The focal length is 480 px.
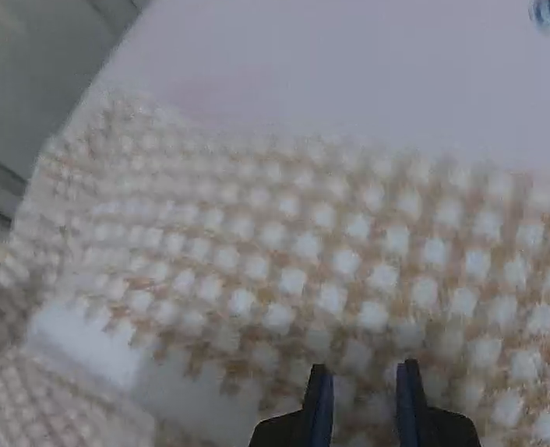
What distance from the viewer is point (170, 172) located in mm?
205

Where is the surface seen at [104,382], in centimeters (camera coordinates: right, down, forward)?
(-7.1, 6.1, 17.6)

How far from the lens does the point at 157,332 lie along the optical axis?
163 millimetres

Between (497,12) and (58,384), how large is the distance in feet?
0.939

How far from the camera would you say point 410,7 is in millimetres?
248

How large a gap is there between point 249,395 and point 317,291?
0.121 feet

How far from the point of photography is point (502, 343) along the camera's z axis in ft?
0.346

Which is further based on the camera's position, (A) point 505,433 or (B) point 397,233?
(B) point 397,233

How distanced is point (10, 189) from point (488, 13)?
1.331 metres

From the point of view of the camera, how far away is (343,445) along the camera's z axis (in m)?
0.116

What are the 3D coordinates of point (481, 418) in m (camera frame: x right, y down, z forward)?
(0.048, 0.047, 0.100)

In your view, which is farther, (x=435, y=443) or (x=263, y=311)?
(x=263, y=311)

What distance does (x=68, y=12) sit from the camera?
1240mm

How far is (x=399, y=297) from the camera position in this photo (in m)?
0.126

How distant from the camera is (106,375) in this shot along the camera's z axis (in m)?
0.177

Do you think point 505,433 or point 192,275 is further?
point 192,275

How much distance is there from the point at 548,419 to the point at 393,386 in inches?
1.61

